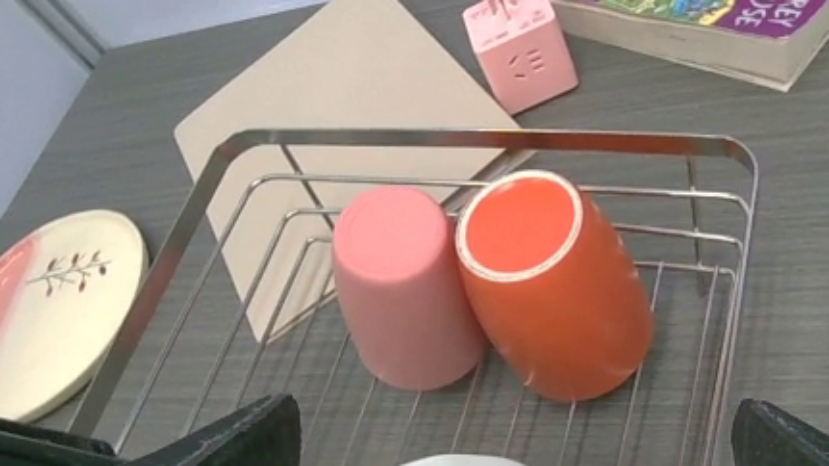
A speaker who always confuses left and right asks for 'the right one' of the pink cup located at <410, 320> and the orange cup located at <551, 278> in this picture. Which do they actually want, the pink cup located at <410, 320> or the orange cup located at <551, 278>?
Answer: the pink cup
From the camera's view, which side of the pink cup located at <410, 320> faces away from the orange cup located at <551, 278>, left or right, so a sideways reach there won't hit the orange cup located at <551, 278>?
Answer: left
